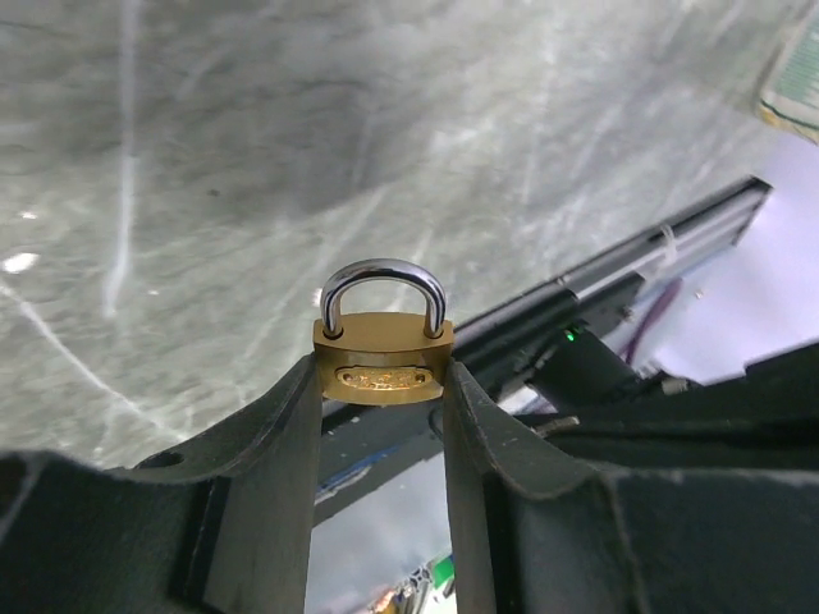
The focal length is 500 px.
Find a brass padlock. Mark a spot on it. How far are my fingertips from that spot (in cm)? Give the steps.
Where the fingertips would meet: at (387, 370), depth ≈ 14.9 cm
Brass padlock: at (376, 358), depth ≈ 13.0 cm
Ahead = object depth - fingertip depth = 13.0 - 14.9 = -1.9 cm
Right of the fingertips ≈ -0.2 cm
Down from the fingertips ≈ -0.5 cm
Total distance = √(ahead² + right² + down²) = √((-1.9)² + (-0.2)² + (-0.5)²) = 2.0 cm
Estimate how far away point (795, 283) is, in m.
0.504
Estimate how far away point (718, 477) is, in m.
0.034
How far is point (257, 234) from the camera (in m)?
0.177
